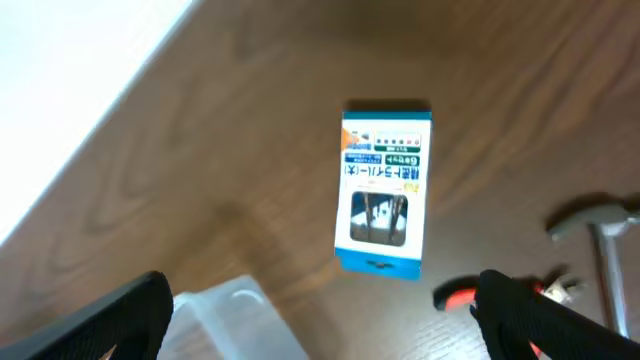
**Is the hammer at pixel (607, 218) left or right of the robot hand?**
Right

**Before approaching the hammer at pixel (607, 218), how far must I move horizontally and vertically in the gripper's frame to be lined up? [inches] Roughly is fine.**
8 in right, 2 in down

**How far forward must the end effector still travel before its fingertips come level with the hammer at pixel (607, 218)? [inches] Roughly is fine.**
About 5 in

